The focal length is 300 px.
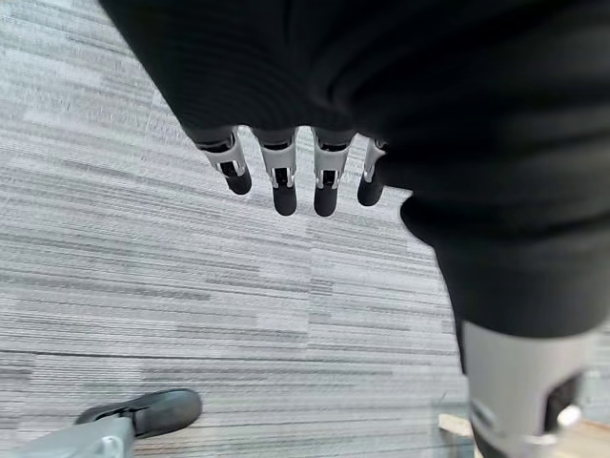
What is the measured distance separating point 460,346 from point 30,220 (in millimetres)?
656

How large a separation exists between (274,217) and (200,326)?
0.26 m

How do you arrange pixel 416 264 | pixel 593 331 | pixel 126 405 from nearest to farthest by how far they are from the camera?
1. pixel 593 331
2. pixel 126 405
3. pixel 416 264

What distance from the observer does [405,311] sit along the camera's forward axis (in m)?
0.67

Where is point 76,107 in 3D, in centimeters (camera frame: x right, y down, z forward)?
(-43.5, -25.7, 55.3)

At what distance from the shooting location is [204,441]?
0.51m

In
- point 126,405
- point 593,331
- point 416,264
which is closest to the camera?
point 593,331

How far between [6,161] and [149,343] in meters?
0.39

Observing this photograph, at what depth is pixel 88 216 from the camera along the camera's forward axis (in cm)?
52.3

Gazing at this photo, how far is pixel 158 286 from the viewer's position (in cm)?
53.4

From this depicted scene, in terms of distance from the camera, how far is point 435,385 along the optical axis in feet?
2.22

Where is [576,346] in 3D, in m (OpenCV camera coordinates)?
(0.060, 0.023, 0.068)

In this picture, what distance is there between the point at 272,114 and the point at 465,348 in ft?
0.28

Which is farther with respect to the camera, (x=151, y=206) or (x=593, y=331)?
(x=151, y=206)

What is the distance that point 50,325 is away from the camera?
47.5cm

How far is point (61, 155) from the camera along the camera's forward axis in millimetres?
530

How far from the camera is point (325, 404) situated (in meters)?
0.58

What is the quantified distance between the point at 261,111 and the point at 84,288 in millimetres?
565

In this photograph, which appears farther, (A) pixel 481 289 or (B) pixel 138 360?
(B) pixel 138 360

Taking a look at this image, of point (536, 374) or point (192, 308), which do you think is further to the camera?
point (192, 308)

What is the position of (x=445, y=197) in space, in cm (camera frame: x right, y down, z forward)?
(2.8, -1.0, 6.2)

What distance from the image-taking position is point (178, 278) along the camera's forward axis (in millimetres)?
548

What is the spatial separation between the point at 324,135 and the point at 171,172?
55.4cm
